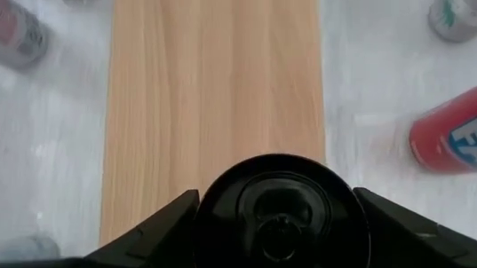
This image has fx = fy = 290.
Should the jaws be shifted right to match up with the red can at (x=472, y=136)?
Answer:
yes
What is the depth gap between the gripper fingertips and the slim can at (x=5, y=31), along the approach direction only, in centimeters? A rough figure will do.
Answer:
roughly 20 centimeters
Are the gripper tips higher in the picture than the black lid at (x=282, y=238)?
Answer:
yes
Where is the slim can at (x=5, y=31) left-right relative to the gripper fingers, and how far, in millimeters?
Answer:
244 millimeters left
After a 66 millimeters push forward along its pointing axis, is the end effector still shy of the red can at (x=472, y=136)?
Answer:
yes
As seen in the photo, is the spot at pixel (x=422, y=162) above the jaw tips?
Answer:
yes
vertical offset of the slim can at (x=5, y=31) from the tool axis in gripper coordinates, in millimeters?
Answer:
74 millimeters up
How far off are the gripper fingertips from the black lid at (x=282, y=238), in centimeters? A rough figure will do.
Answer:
roughly 2 centimeters
